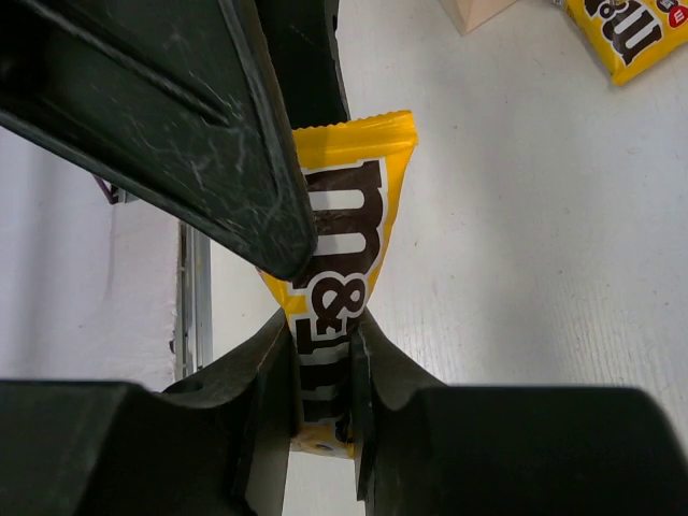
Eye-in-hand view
Operator: Which is nearest the camera out of the spot at pixel (516, 56) and the spot at pixel (118, 148)?
Robot: The spot at pixel (118, 148).
Operator: Given 6.8 cm, is the spot at pixel (359, 174) nearer the camera than that?
Robot: No.
Operator: Of the two, the spot at pixel (62, 37) and the spot at pixel (8, 338), which one is farther back?
Robot: The spot at pixel (8, 338).
